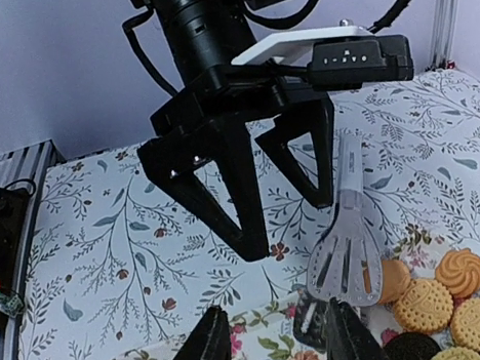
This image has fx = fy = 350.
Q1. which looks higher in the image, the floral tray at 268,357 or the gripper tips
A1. The gripper tips are higher in the image.

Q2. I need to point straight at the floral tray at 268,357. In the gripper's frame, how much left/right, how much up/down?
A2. The gripper should go 4 millimeters to the left and 141 millimeters down.

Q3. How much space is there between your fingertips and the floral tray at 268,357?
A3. Around 155 millimeters, I'd say.

